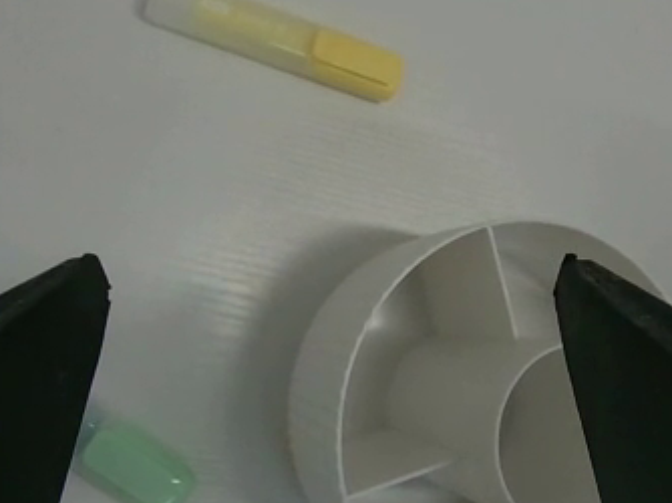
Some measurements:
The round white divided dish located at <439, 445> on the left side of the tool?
no
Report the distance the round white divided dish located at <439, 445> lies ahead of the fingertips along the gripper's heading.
1 in
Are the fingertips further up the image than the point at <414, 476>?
yes
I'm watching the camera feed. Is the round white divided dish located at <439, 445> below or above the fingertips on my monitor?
below
